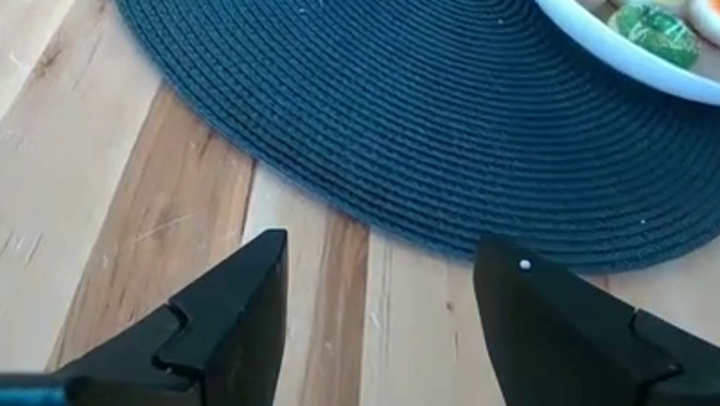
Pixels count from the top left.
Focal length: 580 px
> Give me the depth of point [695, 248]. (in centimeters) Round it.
26 centimeters, roughly.
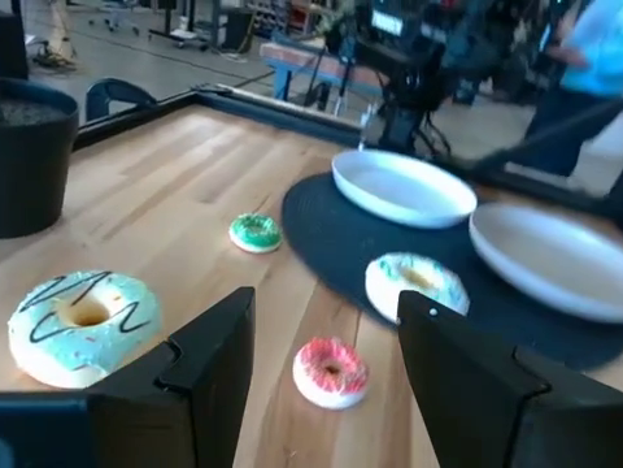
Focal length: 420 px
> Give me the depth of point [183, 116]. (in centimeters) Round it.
68 centimeters, roughly.
